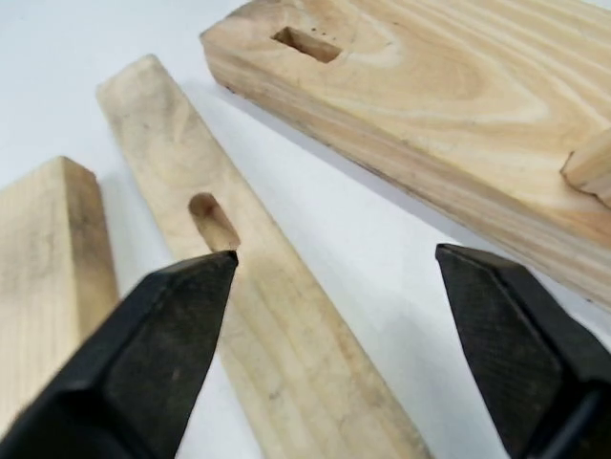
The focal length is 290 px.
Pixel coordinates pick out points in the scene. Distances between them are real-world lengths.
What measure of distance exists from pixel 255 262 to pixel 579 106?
147 mm

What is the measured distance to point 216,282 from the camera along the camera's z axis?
8.5 cm

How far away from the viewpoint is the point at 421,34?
0.478ft

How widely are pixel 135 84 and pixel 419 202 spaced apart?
6.48 inches

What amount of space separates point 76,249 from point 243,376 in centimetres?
8.9

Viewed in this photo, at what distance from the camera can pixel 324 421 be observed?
3.46 inches

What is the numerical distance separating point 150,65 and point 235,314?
0.504 feet

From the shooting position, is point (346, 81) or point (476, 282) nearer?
point (476, 282)

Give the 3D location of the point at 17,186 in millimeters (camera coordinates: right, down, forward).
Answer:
(-141, -27, 134)

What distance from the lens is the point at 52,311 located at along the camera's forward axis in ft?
0.347

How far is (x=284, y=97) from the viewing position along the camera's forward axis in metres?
0.151

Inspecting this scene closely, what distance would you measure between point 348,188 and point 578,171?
0.286ft

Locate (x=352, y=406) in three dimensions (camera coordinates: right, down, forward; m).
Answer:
(0.010, 0.050, 0.089)

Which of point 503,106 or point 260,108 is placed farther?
point 260,108

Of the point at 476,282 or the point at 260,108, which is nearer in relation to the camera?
the point at 476,282

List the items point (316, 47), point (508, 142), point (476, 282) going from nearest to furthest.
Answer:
point (476, 282), point (508, 142), point (316, 47)

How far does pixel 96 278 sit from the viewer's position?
12.0 cm

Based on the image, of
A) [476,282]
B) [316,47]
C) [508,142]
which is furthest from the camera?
[316,47]

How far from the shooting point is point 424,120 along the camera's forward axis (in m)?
0.122

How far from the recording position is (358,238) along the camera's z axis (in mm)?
133

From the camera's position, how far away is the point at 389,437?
0.085m

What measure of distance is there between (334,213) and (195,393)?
0.093 m

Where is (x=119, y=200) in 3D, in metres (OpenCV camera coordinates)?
(-0.103, -0.023, 0.150)
